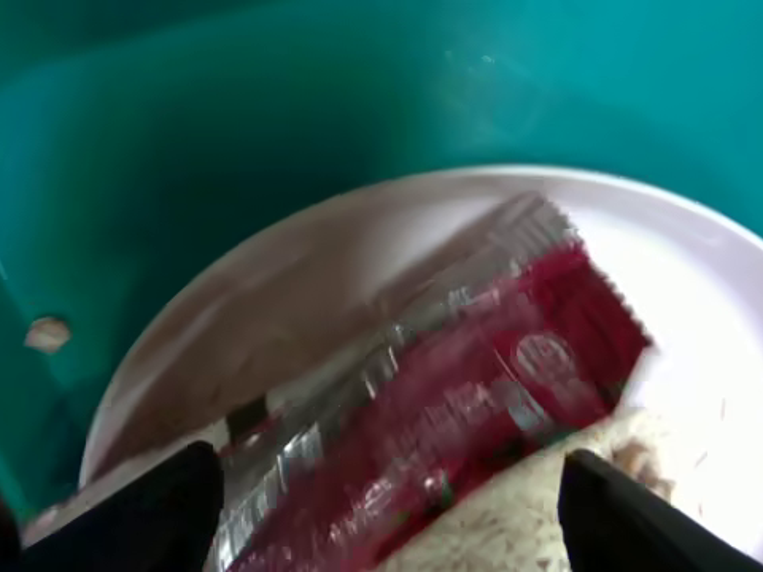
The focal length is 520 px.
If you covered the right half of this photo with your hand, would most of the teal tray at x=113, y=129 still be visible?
Yes
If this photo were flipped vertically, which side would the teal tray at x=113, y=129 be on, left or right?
Left
